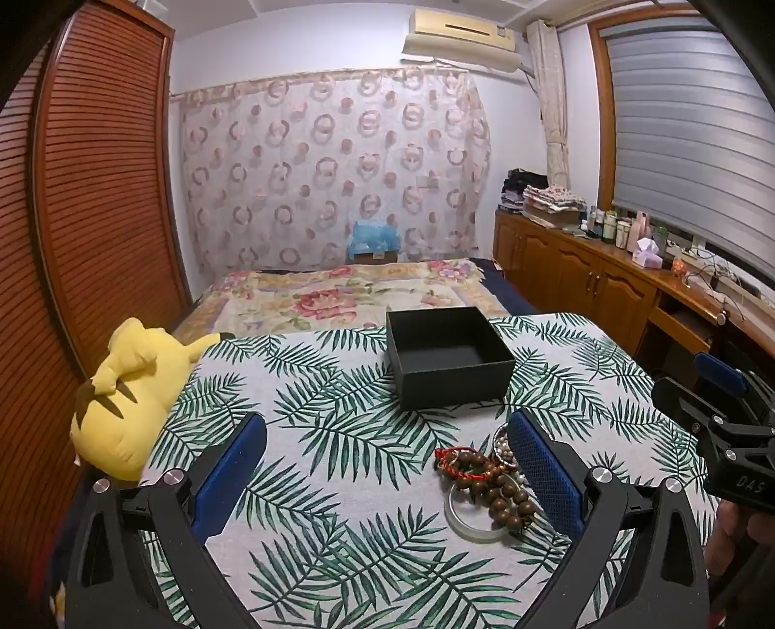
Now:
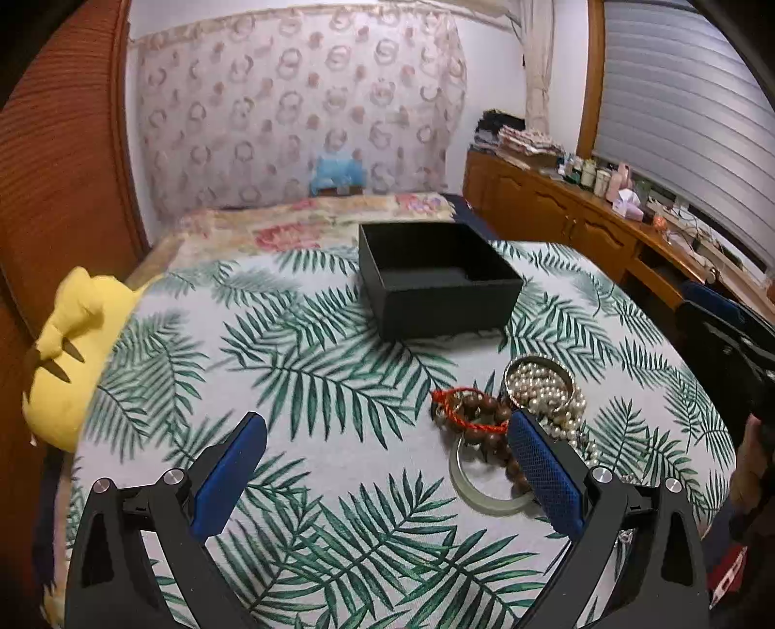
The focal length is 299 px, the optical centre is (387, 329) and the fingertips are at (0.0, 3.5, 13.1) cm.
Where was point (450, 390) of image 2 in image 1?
[450, 449]
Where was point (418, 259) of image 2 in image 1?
[436, 340]
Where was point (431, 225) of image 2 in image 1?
[445, 311]
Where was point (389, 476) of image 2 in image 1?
[398, 509]
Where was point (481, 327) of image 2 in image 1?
[483, 398]
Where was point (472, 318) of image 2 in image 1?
[474, 391]
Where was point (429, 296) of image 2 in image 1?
[437, 377]
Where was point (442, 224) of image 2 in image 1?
[454, 309]
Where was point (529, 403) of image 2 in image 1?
[513, 459]
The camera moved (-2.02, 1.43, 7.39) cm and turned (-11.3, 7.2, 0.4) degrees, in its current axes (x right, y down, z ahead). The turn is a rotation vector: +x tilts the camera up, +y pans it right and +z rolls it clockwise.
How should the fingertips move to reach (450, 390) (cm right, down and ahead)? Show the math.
Same point in image 1: (450, 449)
Lens distortion: too large to triangulate
Depth by eye ≈ 21.7 cm
Right of the camera ≈ 4.7 cm
Down from the camera ≈ 4.6 cm
Offset = (right, down, depth) - fingertips = (4.7, 4.6, 21.7) - (0.0, 3.5, 13.1) = (4.7, 1.1, 8.6) cm
Between the fingers? no
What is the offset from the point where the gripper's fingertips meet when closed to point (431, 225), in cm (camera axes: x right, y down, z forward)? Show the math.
Same point in image 1: (445, 311)
Lens distortion: too large to triangulate
Depth by eye ≈ 32.1 cm
Right of the camera ≈ 5.0 cm
Down from the camera ≈ -11.8 cm
Offset = (right, down, depth) - fingertips = (5.0, -11.8, 32.1) - (0.0, 3.5, 13.1) = (5.0, -15.3, 19.0) cm
Between the fingers? no
